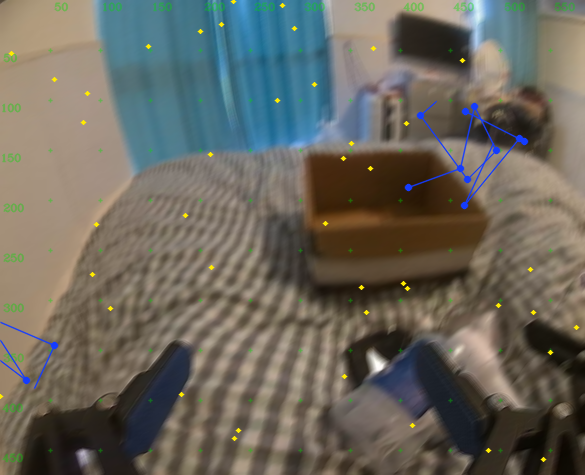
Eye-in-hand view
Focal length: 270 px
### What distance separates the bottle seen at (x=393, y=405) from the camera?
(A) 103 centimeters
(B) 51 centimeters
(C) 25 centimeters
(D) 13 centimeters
(D)

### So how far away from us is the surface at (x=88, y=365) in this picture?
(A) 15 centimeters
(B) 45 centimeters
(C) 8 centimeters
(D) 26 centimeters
(D)

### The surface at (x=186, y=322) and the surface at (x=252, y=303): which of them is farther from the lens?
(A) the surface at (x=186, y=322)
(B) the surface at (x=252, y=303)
(B)

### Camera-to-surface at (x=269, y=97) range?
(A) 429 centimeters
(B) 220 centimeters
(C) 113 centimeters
(B)

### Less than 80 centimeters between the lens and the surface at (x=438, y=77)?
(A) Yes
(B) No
(B)

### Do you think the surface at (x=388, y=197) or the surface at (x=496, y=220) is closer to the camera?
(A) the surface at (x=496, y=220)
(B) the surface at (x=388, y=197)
(A)

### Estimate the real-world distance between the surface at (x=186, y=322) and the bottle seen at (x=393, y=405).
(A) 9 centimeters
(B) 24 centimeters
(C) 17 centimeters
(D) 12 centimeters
(C)

